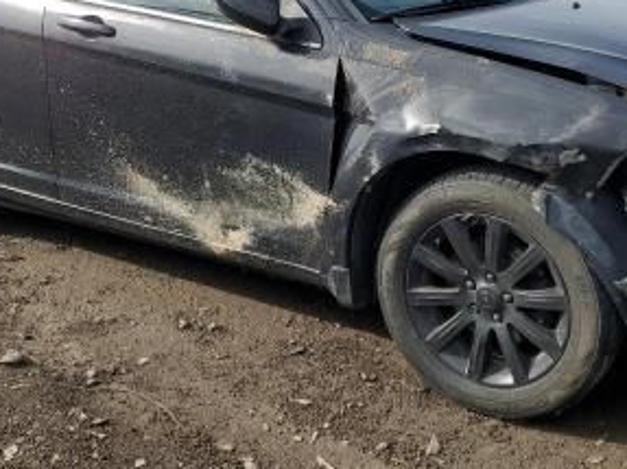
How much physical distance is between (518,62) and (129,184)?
61.5 inches

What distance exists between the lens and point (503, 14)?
3.92 m

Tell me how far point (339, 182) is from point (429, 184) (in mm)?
312

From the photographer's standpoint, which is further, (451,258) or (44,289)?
(44,289)

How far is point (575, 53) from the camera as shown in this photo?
3.49m

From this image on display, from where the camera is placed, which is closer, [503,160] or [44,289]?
[503,160]

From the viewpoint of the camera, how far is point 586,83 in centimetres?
336

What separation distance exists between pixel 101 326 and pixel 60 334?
151mm

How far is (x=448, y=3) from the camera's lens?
3997 millimetres

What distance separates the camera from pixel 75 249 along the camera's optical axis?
4.97 meters

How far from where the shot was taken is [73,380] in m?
3.91

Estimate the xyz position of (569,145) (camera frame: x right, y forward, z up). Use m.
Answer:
(0.73, 3.24, 0.26)

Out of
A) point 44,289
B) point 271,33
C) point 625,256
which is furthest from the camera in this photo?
point 44,289

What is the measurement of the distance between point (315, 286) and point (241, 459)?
0.84 meters

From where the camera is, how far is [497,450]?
3449mm

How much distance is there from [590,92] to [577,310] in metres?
0.64

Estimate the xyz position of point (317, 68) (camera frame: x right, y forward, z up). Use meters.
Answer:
(0.01, 3.72, 0.54)

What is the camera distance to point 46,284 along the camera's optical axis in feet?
15.3

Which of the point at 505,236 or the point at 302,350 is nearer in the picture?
the point at 505,236

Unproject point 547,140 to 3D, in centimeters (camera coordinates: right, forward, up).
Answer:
(68, 327, 27)

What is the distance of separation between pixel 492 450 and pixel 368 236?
797mm

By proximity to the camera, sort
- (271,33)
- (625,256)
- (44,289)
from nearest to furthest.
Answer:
(625,256), (271,33), (44,289)

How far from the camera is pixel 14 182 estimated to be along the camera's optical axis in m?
4.63
